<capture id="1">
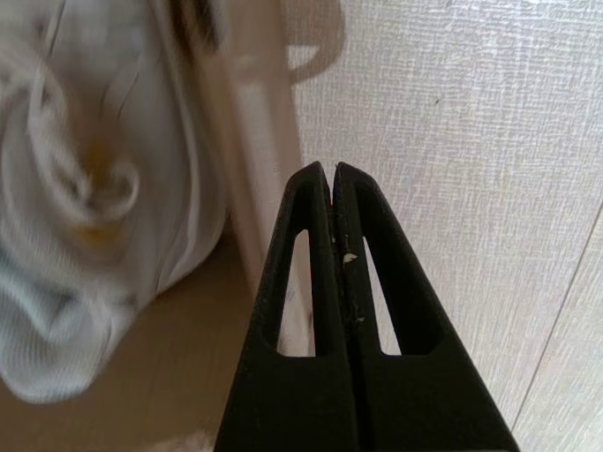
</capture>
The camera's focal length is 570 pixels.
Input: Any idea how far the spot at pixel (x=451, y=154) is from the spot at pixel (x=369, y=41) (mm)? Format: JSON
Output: {"answer_mm": 67}
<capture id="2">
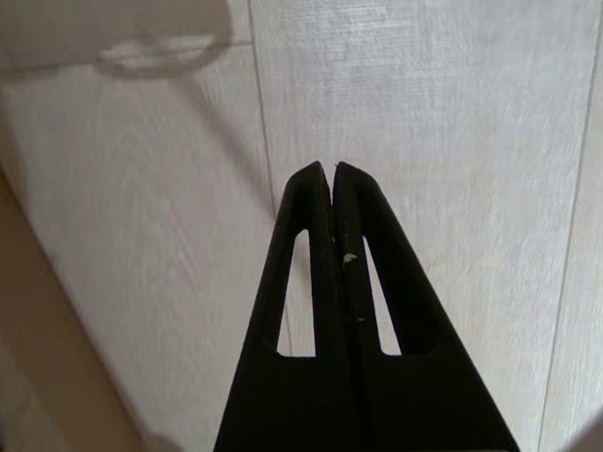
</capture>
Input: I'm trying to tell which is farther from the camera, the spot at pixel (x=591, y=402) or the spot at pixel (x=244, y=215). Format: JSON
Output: {"answer": "spot at pixel (x=591, y=402)"}
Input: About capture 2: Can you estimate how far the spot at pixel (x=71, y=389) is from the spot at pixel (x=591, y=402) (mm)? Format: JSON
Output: {"answer_mm": 403}
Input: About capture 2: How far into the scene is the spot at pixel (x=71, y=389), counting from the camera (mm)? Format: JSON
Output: {"answer_mm": 364}
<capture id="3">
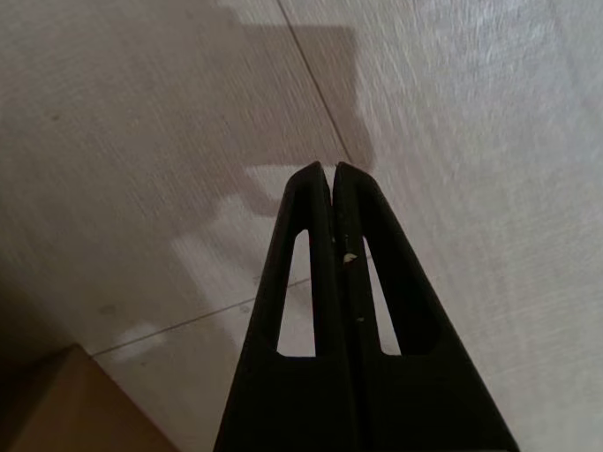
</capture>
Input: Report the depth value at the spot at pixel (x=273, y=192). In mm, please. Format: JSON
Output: {"answer_mm": 249}
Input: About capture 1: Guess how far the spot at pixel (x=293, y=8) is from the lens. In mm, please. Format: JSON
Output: {"answer_mm": 229}
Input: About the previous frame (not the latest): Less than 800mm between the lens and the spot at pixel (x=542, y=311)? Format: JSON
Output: {"answer": true}
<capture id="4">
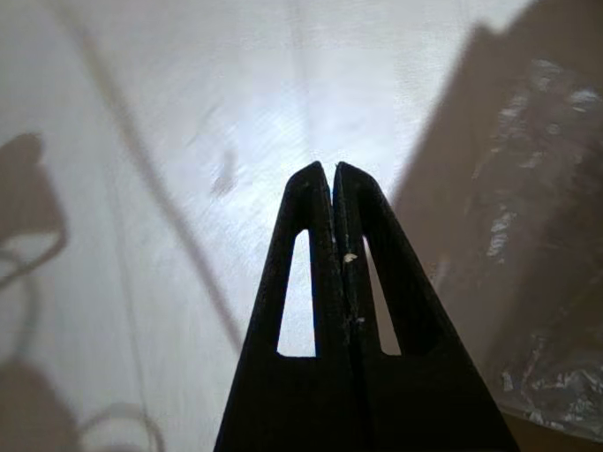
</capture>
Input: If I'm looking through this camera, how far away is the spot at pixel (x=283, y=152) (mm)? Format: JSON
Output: {"answer_mm": 586}
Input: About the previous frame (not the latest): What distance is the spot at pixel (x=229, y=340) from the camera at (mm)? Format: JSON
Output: {"answer_mm": 288}
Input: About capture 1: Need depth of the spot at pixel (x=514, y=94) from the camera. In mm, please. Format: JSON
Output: {"answer_mm": 248}
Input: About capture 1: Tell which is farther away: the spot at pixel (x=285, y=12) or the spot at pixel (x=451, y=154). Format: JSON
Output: {"answer": "spot at pixel (x=451, y=154)"}
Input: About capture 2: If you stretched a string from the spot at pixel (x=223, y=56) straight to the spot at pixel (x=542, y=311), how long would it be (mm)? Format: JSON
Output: {"answer_mm": 294}
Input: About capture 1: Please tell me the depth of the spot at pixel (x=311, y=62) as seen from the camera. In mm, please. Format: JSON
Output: {"answer_mm": 242}
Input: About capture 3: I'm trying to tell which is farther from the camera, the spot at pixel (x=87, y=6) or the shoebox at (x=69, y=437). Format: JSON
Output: {"answer": "shoebox at (x=69, y=437)"}
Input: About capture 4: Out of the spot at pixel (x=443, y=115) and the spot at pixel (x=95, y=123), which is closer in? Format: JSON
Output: {"answer": "spot at pixel (x=95, y=123)"}
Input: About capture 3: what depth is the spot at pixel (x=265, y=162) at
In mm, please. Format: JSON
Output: {"answer_mm": 243}
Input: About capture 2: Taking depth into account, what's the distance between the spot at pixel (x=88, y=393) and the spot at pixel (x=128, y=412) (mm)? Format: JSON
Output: {"answer_mm": 58}
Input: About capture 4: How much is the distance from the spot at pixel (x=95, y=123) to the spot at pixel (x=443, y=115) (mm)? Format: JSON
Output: {"answer_mm": 370}
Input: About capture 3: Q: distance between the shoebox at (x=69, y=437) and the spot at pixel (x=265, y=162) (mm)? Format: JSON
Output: {"answer_mm": 152}
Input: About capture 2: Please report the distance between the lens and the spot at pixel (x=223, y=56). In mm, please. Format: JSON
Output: {"answer_mm": 313}
